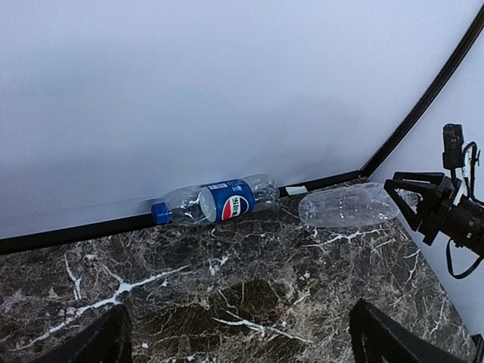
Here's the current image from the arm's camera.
Operator: For lining up with the Pepsi bottle, which lateral direction is correct for the gripper?
Robot: left
Operator: To withdraw sideways from the blue cap at pixel x=160, y=211, should the gripper move to the left or to the right?
Robot: right
Operator: Looking at the picture, would you say the blue cap at pixel x=160, y=211 is left or right of the dotted blue label?
Robot: left
